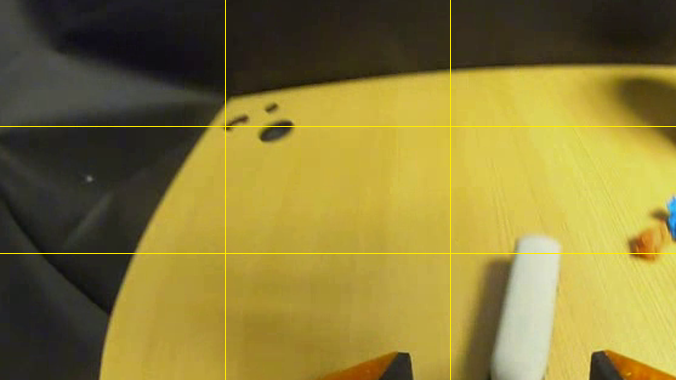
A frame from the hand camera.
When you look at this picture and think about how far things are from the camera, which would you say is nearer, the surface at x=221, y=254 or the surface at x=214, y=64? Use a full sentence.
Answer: Measured from the camera, the closer of the surface at x=221, y=254 and the surface at x=214, y=64 is the surface at x=221, y=254.
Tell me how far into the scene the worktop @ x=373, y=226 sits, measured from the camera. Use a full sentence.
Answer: The estimated depth of the worktop @ x=373, y=226 from the camera is 39.0 centimeters.
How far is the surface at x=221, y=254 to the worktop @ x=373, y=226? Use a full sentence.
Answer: A straight line from the surface at x=221, y=254 to the worktop @ x=373, y=226 would be 18.0 centimeters long.
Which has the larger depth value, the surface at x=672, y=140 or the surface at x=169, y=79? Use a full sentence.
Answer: In terms of distance to the camera, between the surface at x=672, y=140 and the surface at x=169, y=79 the larger belongs to the surface at x=169, y=79.
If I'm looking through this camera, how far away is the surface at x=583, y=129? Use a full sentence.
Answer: Along the camera's viewing axis, the surface at x=583, y=129 is 40.3 centimeters out.
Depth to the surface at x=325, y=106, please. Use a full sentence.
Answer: The camera sees the surface at x=325, y=106 at a depth of 60.9 centimeters.
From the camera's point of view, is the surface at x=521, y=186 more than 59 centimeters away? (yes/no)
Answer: no
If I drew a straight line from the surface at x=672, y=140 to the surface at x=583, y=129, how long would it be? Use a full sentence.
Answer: Taking depth into account, the surface at x=672, y=140 and the surface at x=583, y=129 are 12.3 centimeters apart.
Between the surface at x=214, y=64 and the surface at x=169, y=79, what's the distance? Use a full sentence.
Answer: The 3D distance between the surface at x=214, y=64 and the surface at x=169, y=79 comes to 10.6 centimeters.
